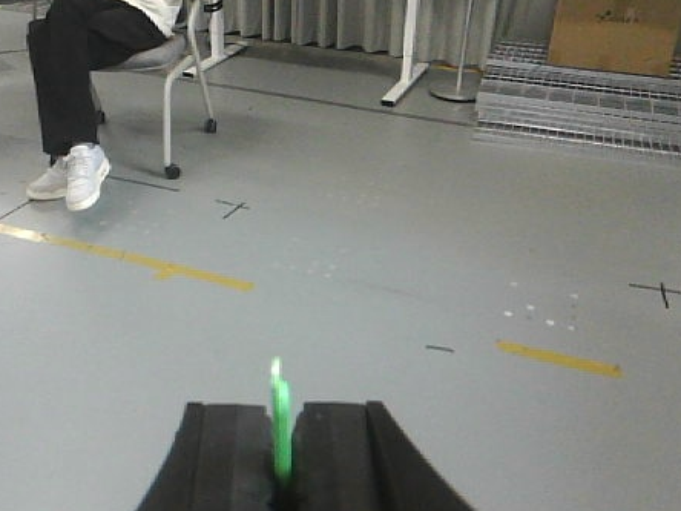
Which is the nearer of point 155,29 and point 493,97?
point 155,29

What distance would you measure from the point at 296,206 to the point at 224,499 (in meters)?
2.417

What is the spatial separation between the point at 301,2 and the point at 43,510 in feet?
10.721

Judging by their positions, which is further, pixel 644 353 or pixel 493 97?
pixel 493 97

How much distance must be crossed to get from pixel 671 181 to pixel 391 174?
99.1cm

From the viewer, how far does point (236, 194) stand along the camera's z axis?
2559 mm

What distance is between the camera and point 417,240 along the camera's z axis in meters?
2.337

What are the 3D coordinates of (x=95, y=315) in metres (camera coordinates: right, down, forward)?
(-0.623, 0.153, 1.892)

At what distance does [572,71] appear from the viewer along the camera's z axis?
129.75 inches

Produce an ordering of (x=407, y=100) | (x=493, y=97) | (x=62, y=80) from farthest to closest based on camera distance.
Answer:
(x=407, y=100), (x=493, y=97), (x=62, y=80)

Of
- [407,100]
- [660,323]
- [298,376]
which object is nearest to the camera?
[298,376]

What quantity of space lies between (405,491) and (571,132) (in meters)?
3.243

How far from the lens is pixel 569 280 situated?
7.155 feet

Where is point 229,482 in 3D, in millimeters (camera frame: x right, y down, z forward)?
(-14, 29, 97)

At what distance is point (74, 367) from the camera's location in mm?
1707

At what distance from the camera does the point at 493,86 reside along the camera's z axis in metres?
3.287

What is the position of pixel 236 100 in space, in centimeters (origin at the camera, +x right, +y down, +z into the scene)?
(-47.0, -70.5, 341.6)

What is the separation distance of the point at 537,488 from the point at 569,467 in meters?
0.101

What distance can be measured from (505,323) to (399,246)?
45.5 centimetres

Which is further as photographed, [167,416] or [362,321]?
[362,321]

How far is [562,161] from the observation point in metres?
2.946

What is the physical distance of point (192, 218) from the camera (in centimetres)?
237.7

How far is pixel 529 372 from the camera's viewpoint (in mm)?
1801
